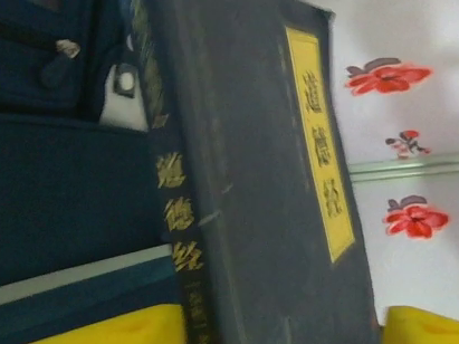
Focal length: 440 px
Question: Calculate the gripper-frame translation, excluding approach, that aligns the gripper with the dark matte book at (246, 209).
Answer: left by 0.009 meters and up by 0.009 meters

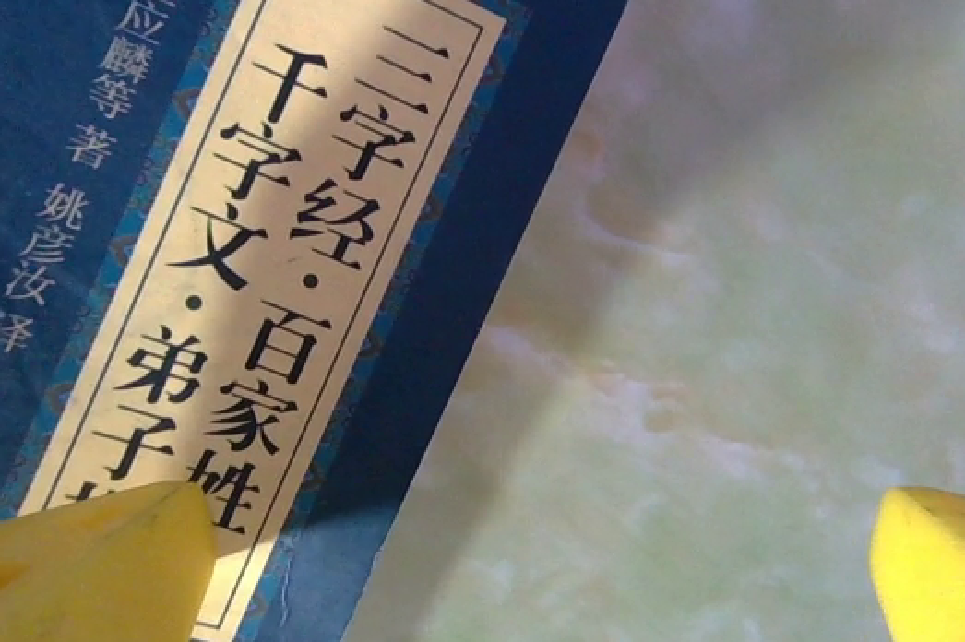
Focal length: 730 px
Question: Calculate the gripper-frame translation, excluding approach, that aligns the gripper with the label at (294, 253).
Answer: left by 0.035 meters and up by 0.023 meters

